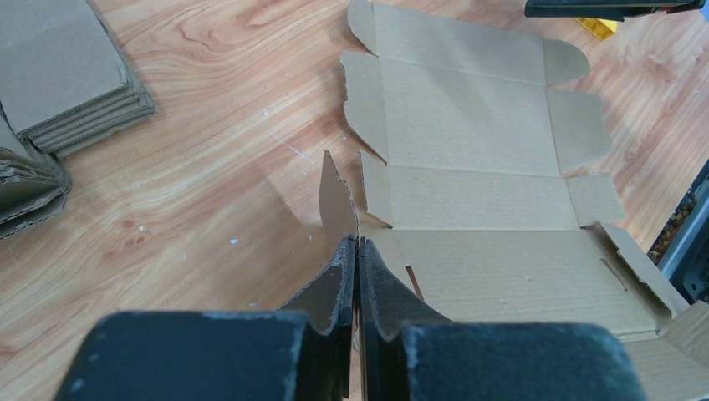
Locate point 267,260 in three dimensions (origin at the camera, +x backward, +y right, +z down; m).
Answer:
(-0.225, -0.058, 0.035)

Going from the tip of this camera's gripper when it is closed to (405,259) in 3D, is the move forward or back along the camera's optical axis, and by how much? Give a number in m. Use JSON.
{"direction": "forward", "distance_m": 0.095}

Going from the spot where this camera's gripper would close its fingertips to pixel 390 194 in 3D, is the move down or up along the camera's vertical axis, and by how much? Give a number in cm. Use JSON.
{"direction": "up", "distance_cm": 2.4}

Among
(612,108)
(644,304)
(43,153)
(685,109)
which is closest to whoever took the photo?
(43,153)

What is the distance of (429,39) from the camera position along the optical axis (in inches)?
12.18

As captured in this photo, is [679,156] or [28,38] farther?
[679,156]

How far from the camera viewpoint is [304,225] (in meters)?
0.24

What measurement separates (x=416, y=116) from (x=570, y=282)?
6.72 inches

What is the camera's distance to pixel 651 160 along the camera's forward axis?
37.4cm

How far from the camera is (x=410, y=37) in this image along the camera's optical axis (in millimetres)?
303

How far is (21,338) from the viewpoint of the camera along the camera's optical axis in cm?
17.7

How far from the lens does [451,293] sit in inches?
9.32

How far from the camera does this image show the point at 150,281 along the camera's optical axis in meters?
0.20

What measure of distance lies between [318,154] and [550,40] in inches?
11.04

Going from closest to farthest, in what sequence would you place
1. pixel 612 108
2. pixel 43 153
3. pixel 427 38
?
pixel 43 153, pixel 427 38, pixel 612 108

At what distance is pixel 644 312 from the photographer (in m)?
0.26

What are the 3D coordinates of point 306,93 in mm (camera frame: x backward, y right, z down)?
(-259, -39, -79)

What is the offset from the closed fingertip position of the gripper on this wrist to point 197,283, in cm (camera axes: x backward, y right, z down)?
(-6.0, -9.3, 2.9)

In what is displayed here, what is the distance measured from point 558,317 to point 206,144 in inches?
10.17

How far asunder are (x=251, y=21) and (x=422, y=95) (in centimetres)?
14.1

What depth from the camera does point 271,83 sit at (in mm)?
252

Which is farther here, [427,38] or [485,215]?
[427,38]

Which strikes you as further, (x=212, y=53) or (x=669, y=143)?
(x=669, y=143)

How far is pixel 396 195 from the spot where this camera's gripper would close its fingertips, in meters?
0.12

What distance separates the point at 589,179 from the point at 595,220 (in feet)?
0.13

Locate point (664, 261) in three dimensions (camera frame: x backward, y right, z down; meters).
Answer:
(-0.356, 0.302, 0.058)

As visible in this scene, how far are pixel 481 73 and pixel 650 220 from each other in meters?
0.22
